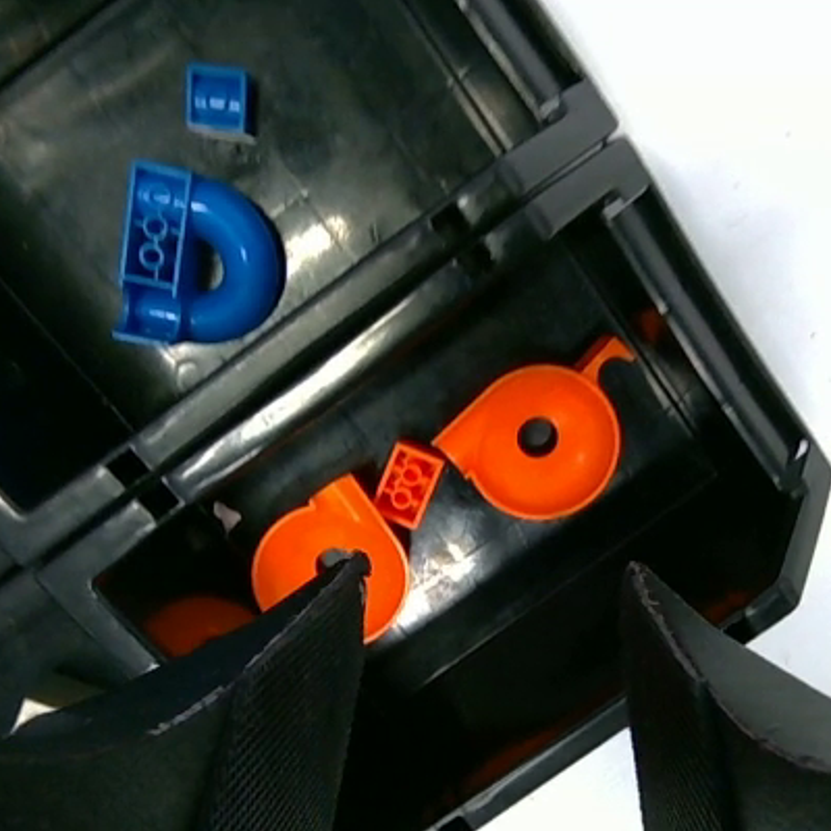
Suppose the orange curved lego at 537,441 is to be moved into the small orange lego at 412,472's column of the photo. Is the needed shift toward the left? Yes
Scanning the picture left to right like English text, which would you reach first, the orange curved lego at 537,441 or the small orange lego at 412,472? The small orange lego
